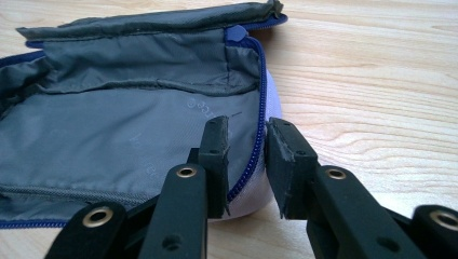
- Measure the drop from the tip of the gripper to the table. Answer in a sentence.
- To bring its tips level with the table, the hand must descend 3.0 cm.
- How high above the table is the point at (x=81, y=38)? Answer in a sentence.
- Relative to the table, the height of the point at (x=81, y=38) is 3.2 cm.
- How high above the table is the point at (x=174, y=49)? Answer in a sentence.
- Relative to the table, the height of the point at (x=174, y=49) is 2.2 cm.
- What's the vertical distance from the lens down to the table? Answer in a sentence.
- The lens's height over the table is 12.4 cm.
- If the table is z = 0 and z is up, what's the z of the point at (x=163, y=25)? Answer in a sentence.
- The point at (x=163, y=25) is 3.7 cm above the table.
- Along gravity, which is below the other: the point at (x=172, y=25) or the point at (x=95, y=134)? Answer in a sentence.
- The one that's lower is the point at (x=95, y=134).
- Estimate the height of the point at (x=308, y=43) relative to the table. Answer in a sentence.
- Measured up from the table, the point at (x=308, y=43) is at 0.0 cm.
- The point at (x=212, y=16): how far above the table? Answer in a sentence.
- Measured up from the table, the point at (x=212, y=16) is at 3.8 cm.
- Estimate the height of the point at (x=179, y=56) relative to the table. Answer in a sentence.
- Relative to the table, the height of the point at (x=179, y=56) is 1.7 cm.
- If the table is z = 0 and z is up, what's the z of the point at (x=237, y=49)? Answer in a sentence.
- Relative to the table, the height of the point at (x=237, y=49) is 2.2 cm.
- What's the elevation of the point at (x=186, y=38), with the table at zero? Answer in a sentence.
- Relative to the table, the height of the point at (x=186, y=38) is 2.8 cm.
